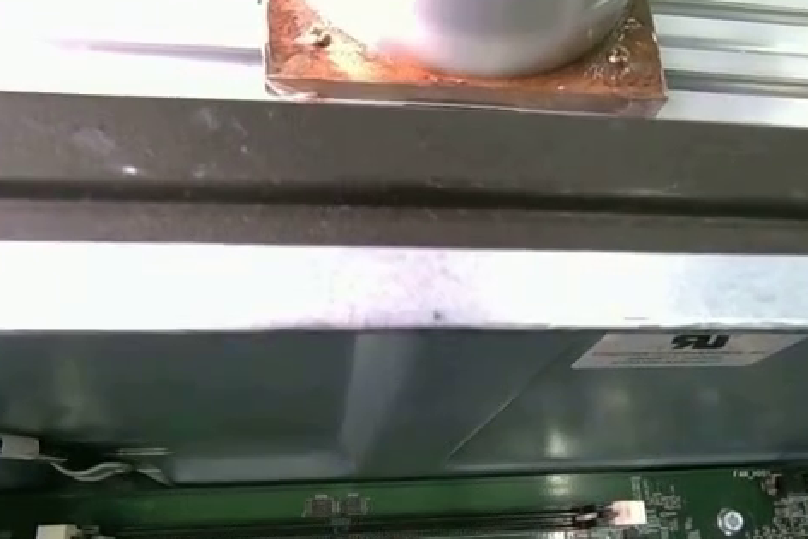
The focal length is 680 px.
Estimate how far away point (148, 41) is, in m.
0.255
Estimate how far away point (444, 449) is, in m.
0.162
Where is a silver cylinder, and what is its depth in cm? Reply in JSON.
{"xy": [463, 11], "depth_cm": 23.4}
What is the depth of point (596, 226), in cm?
5.4
